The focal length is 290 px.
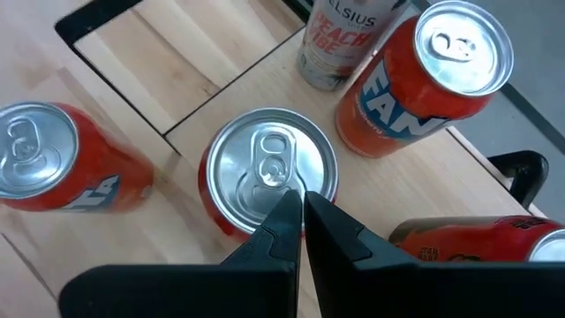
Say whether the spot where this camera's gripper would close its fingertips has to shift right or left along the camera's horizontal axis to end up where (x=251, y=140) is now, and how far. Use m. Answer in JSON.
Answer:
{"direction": "left", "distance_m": 0.023}

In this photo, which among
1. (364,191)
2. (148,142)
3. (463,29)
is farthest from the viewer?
(148,142)

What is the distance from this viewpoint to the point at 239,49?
312 mm

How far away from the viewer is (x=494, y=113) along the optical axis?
1305 mm

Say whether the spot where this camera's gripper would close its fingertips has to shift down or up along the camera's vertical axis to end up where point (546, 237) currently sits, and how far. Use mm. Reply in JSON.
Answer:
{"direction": "down", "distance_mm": 18}

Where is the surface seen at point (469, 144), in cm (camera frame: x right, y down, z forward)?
(20.9, -1.4, 31.5)

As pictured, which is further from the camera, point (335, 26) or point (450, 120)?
point (335, 26)

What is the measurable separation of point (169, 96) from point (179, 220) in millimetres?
125

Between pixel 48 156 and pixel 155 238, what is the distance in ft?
0.435

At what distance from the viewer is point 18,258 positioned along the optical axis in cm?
24.6

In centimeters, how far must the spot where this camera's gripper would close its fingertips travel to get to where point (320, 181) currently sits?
1.5

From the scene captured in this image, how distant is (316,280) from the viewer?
0.286ft

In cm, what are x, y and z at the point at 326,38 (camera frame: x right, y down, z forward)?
(3.1, -8.1, 19.7)

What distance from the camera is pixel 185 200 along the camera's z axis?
273mm

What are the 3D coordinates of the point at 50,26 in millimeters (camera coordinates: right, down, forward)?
(-239, -136, 295)

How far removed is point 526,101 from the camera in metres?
1.342

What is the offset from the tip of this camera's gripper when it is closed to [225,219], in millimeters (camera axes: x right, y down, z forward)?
(-32, 6, 5)

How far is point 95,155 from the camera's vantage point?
6.61 inches

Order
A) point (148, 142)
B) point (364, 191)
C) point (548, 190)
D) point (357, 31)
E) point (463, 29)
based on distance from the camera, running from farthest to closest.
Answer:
point (548, 190), point (148, 142), point (364, 191), point (357, 31), point (463, 29)

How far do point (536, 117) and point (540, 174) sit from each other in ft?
4.667

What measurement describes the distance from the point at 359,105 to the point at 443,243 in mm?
100

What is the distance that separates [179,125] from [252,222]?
0.513 ft

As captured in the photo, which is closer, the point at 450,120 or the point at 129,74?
the point at 450,120

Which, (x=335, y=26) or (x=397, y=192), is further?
(x=397, y=192)

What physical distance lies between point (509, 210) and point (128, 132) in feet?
1.210

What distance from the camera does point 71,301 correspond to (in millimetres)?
34

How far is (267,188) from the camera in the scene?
0.385 feet
